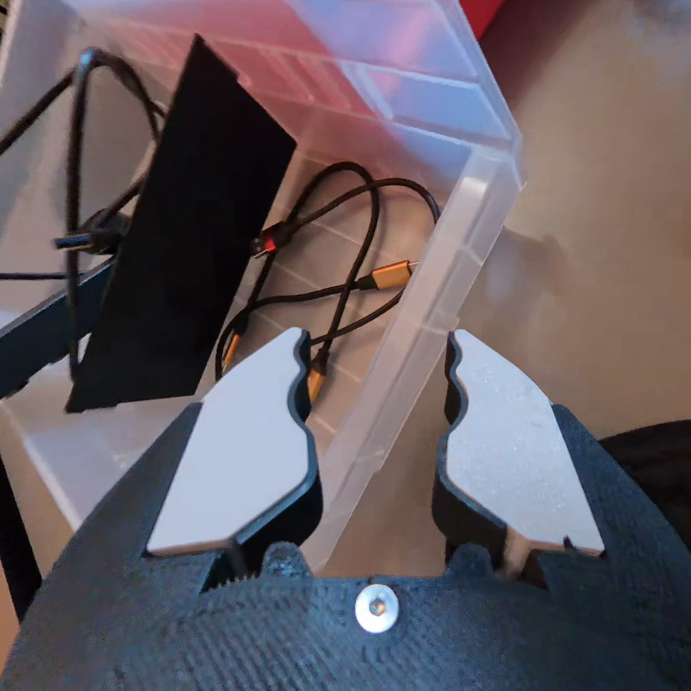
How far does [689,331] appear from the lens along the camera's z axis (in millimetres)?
129

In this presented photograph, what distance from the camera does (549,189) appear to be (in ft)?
0.530

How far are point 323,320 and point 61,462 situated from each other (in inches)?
5.83

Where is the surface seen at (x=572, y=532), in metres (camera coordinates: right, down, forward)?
(0.040, 0.033, 0.059)

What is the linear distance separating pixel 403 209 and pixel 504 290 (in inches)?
2.89

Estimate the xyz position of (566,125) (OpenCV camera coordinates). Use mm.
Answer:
(101, -99, 160)

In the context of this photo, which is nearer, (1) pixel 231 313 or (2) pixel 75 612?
(2) pixel 75 612

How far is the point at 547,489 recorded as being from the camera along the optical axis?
66 mm

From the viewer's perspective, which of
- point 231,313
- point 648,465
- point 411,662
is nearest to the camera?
point 411,662

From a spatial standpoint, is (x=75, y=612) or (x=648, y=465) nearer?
(x=75, y=612)

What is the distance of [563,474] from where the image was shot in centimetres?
6.9

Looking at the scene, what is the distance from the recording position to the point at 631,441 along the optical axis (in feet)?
0.418

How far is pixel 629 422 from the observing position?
5.41 inches

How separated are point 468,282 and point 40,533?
1.634 ft

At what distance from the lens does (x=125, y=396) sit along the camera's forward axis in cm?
23.0

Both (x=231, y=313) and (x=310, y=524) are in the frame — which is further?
(x=231, y=313)

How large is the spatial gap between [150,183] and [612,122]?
209 mm

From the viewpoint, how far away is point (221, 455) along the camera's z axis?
0.079 meters

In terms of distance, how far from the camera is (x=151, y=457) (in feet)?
0.262

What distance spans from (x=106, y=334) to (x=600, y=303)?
9.35 inches

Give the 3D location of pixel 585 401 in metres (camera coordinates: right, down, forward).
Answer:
(0.104, 0.024, 0.147)

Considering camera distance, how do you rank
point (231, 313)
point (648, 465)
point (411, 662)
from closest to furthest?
point (411, 662), point (648, 465), point (231, 313)

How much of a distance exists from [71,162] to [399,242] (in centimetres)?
14.9
